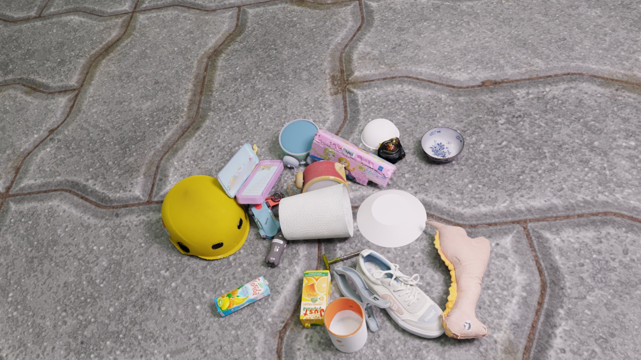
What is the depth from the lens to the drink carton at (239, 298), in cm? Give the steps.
Opposite edges: (216, 308), (268, 284)
Real size parallel to the image plane ~ 13.3 cm
Size in pixels = sqrt((268 - 216)**2 + (308 - 284)**2) = 57 px
Focal length ~ 460 px
Distance = focal length * real size / size in pixels = 460 * 13.3 / 57 = 107.3 cm
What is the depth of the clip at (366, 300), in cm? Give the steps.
Opposite edges: (334, 270), (378, 327)
Real size parallel to the image plane ~ 16.1 cm
Size in pixels = sqrt((378 - 334)**2 + (327 - 270)**2) = 72 px
Distance = focal length * real size / size in pixels = 460 * 16.1 / 72 = 102.9 cm
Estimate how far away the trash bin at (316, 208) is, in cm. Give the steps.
Opposite edges: (278, 211), (352, 211)
Real size parallel to the image plane ~ 18.1 cm
Size in pixels = 352 - 278 = 74 px
Distance = focal length * real size / size in pixels = 460 * 18.1 / 74 = 112.5 cm
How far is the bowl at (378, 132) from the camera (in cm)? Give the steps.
Opposite edges: (362, 142), (395, 124)
Real size parallel to the image plane ~ 10.7 cm
Size in pixels = sqrt((395 - 362)**2 + (142 - 124)**2) = 38 px
Distance = focal length * real size / size in pixels = 460 * 10.7 / 38 = 129.5 cm
